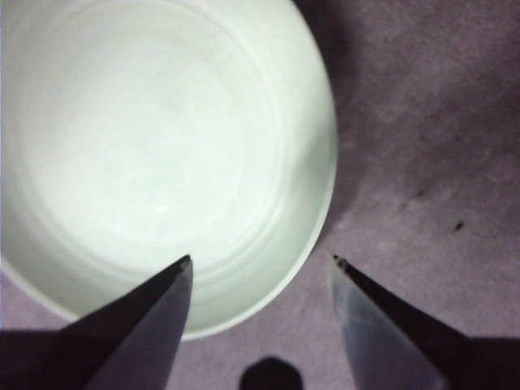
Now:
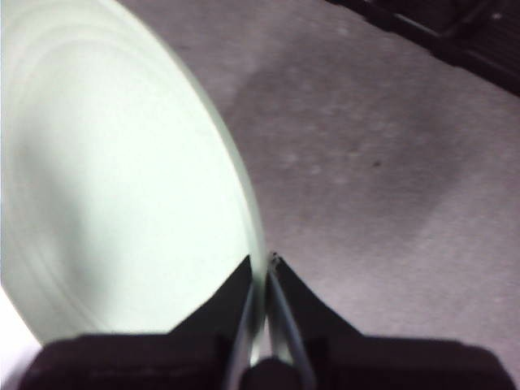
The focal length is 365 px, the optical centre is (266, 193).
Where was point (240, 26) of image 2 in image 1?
out of view
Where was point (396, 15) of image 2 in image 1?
out of view
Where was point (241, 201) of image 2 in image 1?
moved
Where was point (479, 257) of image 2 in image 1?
out of view
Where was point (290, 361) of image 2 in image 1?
on the gripper
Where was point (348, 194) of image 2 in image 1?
[397, 268]
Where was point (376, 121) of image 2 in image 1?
[475, 148]
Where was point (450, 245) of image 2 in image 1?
out of view
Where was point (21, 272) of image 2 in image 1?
out of view
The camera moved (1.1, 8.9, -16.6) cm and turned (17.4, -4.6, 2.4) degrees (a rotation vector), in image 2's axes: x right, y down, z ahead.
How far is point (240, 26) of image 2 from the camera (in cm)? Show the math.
Match in image 1: out of view, so can't triangulate
Depth: about 35.2 cm
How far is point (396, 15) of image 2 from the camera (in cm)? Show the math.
Match in image 1: out of view, so can't triangulate
Depth: about 29.9 cm
